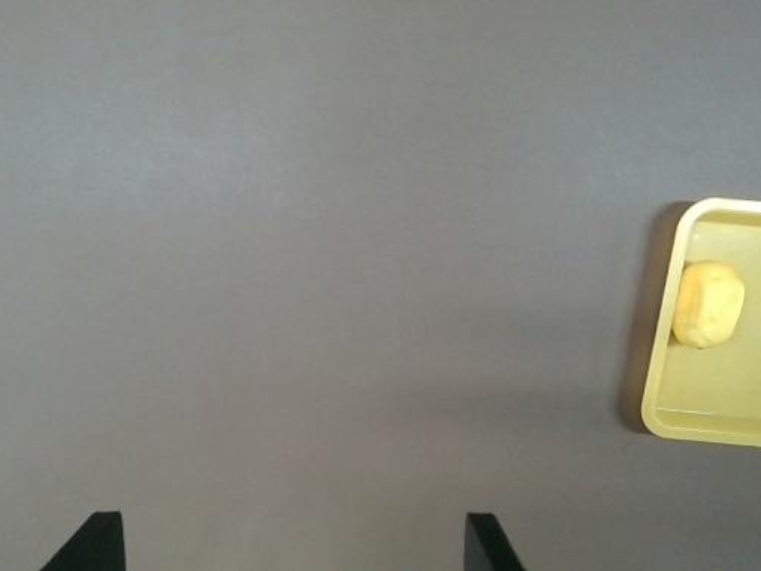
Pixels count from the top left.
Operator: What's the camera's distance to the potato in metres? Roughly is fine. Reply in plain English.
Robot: From where the picture was taken, the potato is about 0.59 metres away.
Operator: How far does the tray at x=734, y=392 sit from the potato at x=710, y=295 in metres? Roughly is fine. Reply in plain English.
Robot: As the crow flies, the potato at x=710, y=295 to the tray at x=734, y=392 is 0.13 metres.
